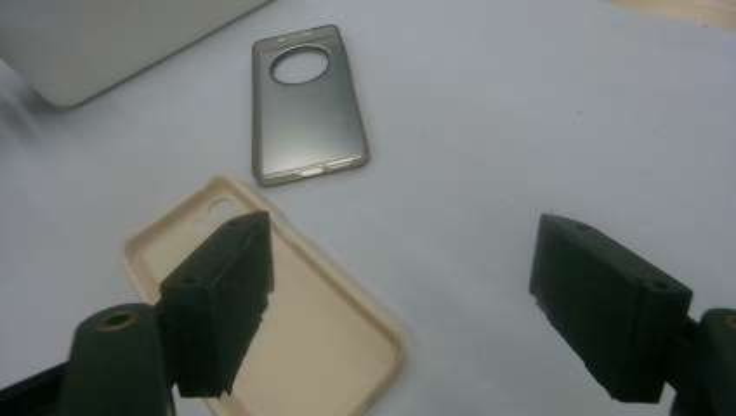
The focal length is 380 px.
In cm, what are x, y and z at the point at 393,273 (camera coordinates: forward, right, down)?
(19.8, 1.4, 3.4)

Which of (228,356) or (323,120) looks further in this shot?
(323,120)

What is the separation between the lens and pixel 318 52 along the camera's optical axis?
33.1cm

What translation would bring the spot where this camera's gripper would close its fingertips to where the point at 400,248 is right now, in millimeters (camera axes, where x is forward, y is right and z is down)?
(94, 9, 16)

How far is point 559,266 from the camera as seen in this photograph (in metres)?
0.09

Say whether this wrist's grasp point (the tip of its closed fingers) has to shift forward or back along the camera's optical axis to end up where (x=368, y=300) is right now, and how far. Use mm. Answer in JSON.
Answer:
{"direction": "forward", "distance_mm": 78}

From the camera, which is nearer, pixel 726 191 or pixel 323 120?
pixel 726 191

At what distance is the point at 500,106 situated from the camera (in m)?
0.26

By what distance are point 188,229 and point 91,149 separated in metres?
0.13

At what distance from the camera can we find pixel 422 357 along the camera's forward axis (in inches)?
6.67

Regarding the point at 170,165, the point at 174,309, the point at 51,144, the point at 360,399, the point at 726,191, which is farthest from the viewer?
the point at 51,144

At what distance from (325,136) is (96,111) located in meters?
0.21

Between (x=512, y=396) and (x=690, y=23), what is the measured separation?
0.31 meters

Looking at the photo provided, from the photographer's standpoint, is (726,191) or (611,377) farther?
(726,191)

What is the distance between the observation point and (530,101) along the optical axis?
10.14 inches

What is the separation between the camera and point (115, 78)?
0.33 metres

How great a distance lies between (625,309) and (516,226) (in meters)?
0.14

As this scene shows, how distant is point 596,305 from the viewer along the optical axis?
7.6cm

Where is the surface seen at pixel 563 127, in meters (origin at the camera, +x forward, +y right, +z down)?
(0.239, 0.125, -0.051)

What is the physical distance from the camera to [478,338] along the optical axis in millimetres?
171

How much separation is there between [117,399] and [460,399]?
142 millimetres

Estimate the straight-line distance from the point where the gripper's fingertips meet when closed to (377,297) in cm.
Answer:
8.7

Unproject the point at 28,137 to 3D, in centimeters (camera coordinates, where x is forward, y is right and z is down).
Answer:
(31.0, -28.0, -5.8)

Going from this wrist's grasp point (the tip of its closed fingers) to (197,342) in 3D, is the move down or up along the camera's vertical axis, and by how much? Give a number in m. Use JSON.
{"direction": "down", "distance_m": 0.017}

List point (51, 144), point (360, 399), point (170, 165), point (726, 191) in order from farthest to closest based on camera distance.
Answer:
point (51, 144) → point (170, 165) → point (726, 191) → point (360, 399)

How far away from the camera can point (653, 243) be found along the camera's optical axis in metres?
0.18

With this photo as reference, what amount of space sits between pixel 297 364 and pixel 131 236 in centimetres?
13.8
